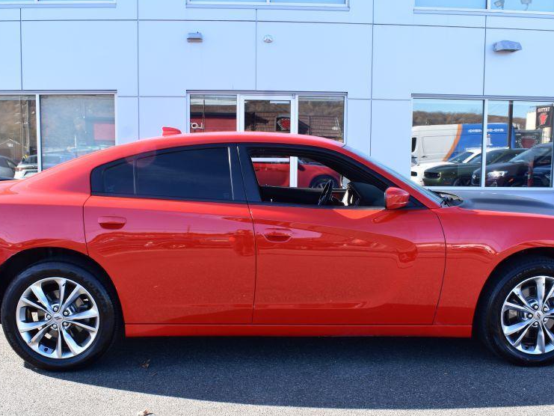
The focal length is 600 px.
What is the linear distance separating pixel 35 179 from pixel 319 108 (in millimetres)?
7550

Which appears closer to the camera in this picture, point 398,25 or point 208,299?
point 208,299

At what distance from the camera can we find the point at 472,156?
11571 mm

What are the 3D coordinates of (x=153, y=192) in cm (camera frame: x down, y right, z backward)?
(-11, -85, -416)

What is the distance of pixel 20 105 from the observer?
1135cm

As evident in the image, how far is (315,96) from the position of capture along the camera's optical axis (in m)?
11.2

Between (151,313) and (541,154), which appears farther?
(541,154)

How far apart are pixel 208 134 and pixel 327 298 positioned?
1448 millimetres

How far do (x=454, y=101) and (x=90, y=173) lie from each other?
8.77m

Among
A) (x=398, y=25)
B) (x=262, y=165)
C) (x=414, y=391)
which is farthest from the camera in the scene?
(x=398, y=25)

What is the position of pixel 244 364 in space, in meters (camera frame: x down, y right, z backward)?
(1.12, -0.23, -4.31)

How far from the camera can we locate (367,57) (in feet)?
36.2

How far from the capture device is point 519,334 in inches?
165

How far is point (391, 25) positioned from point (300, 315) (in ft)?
27.2

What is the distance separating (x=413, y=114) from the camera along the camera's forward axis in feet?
36.9

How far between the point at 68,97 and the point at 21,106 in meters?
0.91

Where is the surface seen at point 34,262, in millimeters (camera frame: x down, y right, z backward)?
(377, -1666, -4131)

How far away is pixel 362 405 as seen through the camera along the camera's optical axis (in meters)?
3.60

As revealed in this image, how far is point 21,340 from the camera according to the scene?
407 centimetres

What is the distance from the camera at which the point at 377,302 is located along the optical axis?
13.4ft

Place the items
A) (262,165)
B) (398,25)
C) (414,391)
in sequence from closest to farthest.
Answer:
(414,391)
(262,165)
(398,25)

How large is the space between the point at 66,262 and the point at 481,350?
10.2 ft

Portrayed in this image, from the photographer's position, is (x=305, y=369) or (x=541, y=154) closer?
(x=305, y=369)
